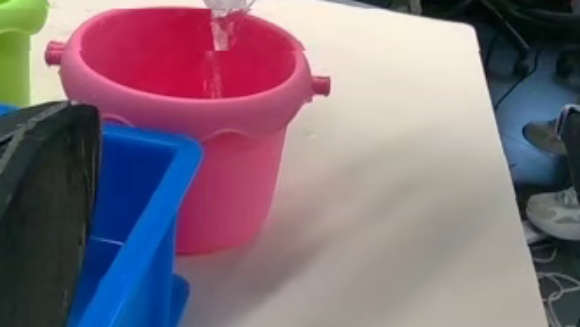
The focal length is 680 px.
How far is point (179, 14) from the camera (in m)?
0.35
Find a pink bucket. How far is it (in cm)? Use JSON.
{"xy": [142, 65], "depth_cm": 34.5}
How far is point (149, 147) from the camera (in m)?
0.26
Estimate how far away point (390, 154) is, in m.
0.43
